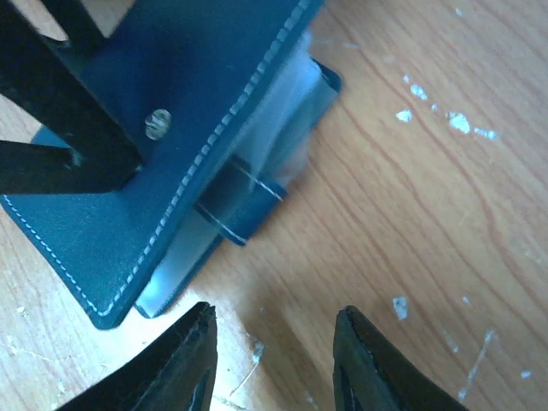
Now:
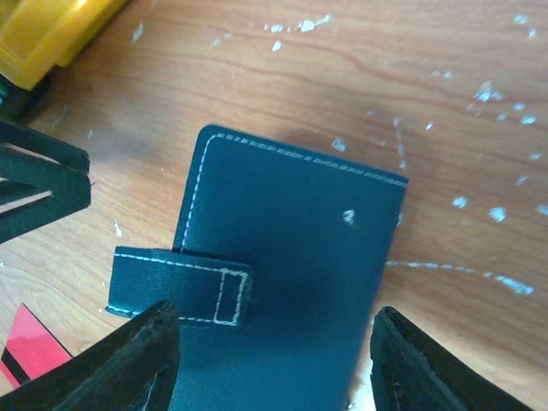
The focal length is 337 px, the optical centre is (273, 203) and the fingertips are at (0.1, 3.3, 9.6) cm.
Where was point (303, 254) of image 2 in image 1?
out of view
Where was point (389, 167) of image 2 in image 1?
[444, 385]
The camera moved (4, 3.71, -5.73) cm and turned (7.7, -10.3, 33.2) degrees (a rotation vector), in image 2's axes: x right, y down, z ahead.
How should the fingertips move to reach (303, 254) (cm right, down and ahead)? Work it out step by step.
In image 1: out of view, so can't triangulate
Depth: about 11.4 cm
Right of the camera = (x - centre x) * depth / focal length = (303 - 273) * 11.4 / 337 = 1.0 cm
Down from the camera = (y - centre y) * depth / focal length = (254 - 203) * 11.4 / 337 = 1.7 cm
Offset = (right, down, depth) - fingertips = (1.0, 1.7, 11.4) - (0.1, 3.3, 9.6) = (0.9, -1.6, 1.8) cm
Between the fingers? no
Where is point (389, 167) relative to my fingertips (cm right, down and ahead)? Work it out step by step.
In image 1: (444, 385)
Lens distortion: small
Without the rotation = (444, 385) rotated by (-7.7, 10.3, -33.2) degrees = (650, 303)
Parallax in x = 650 - 389 = 261 px
Pixels from centre = 650 - 273 = 377 px
Depth = (focal length * move right - pixels from centre * move ahead) / parallax = (337 * 4 - 377 * (-5.73)) / 261 = (1348 - (-2160.21)) / 261 = 3508.21 / 261 = 13.4 cm
Right of the camera = (x - centre x) * depth / focal length = (389 - 273) * 13.4 / 337 = 4.6 cm
Down from the camera = (y - centre y) * depth / focal length = (167 - 203) * 13.4 / 337 = -1.4 cm
Offset = (right, down, depth) - fingertips = (4.6, -1.4, 13.4) - (0.1, 3.3, 9.6) = (4.5, -4.7, 3.8) cm
Between the fingers? no
